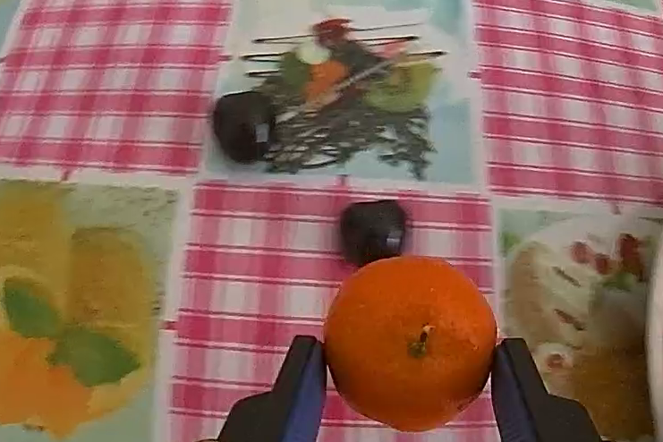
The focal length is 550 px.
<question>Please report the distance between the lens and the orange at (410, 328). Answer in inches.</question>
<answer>Approx. 4.3 in.</answer>
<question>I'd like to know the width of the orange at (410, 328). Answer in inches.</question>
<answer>Approx. 1.5 in.</answer>
